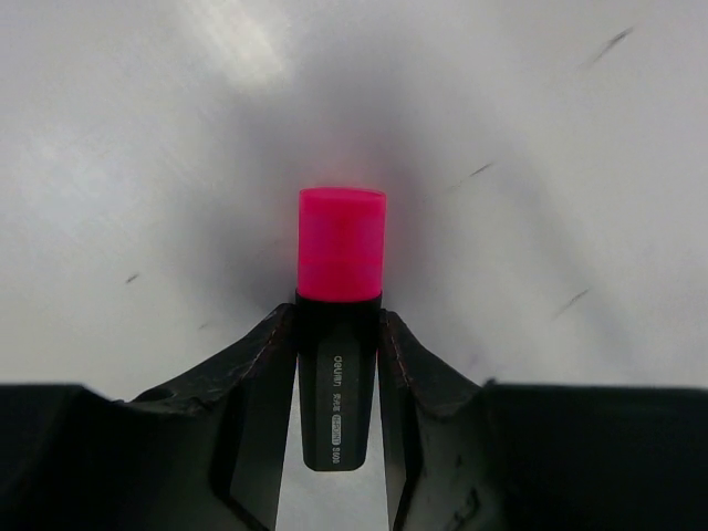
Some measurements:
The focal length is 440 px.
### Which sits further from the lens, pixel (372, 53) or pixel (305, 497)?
I think pixel (372, 53).

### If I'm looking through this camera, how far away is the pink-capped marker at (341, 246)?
Roughly 4.9 in.

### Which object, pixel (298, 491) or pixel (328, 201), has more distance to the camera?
That would be pixel (328, 201).

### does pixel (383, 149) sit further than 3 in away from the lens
yes

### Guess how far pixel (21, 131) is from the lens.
Around 4.8 in.

